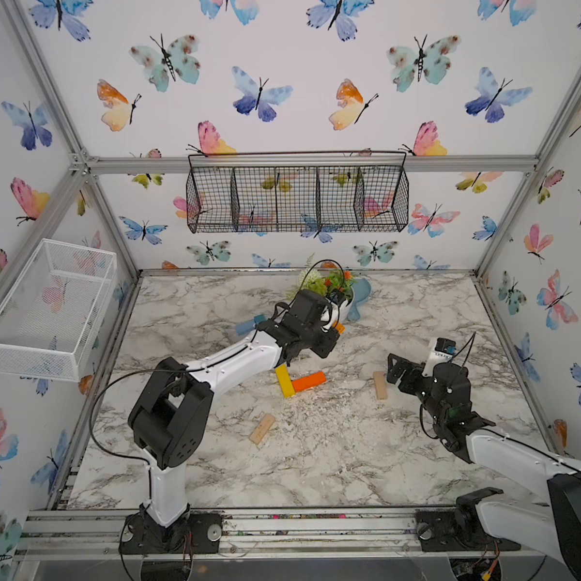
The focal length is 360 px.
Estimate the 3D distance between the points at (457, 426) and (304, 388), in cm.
40.2
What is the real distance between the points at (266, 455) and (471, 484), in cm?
46.8
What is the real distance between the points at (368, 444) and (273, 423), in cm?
23.6
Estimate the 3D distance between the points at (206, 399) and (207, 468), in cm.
44.8
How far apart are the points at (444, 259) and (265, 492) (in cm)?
92.4
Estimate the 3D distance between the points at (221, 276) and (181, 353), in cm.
31.7
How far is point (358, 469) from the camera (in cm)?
84.1
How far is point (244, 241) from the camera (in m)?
1.198
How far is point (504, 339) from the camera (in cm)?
111.5
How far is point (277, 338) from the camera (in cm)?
65.8
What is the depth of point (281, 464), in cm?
84.8
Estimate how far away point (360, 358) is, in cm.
103.1
